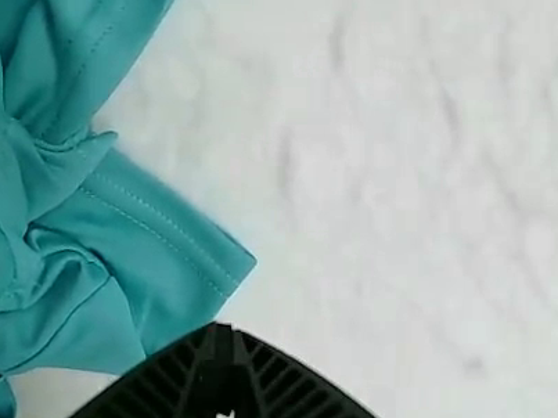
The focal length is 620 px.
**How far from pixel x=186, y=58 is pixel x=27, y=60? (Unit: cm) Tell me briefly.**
Measured in 3D, the distance from pixel x=27, y=60 to pixel x=186, y=58 is 4.7 cm.

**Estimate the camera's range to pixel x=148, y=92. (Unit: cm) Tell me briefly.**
Pixel x=148, y=92 lies at roughly 20.3 cm from the camera.

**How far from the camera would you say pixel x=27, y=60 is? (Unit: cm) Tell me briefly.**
Pixel x=27, y=60 lies at roughly 18.7 cm from the camera.

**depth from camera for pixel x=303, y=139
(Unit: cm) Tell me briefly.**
Seen from the camera, pixel x=303, y=139 lies at a depth of 20.6 cm.

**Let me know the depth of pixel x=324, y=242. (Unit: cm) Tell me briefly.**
Along the camera's viewing axis, pixel x=324, y=242 is 21.2 cm out.

